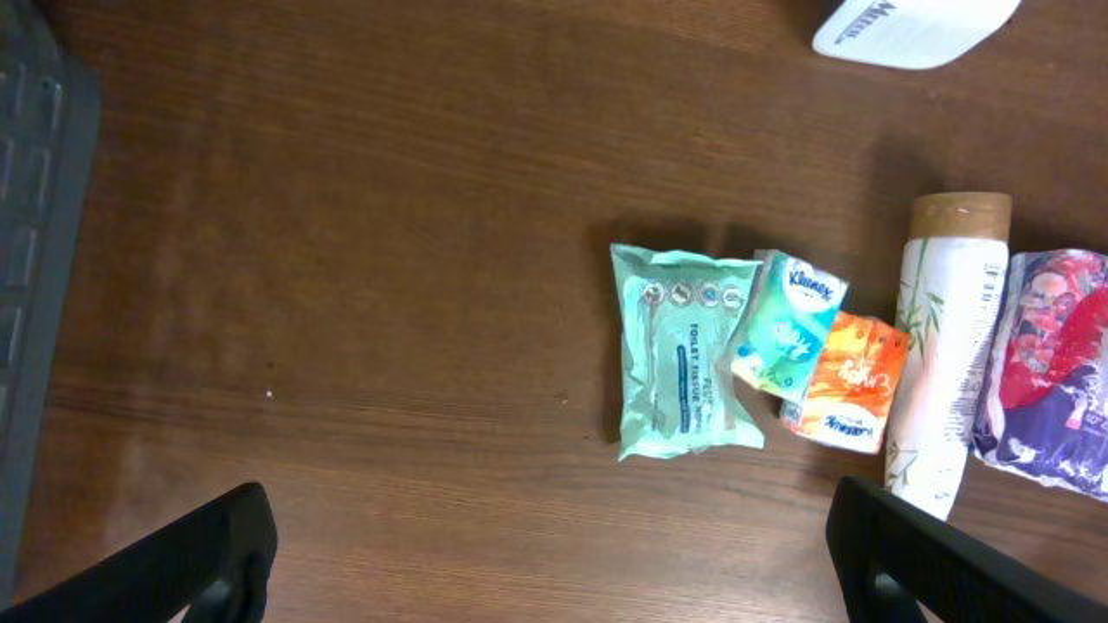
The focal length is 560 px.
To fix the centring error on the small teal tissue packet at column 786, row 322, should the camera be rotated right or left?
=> Right.
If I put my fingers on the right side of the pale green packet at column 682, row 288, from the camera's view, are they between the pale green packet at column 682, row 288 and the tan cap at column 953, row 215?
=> Yes.
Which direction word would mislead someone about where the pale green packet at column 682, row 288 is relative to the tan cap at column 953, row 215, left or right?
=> Right.
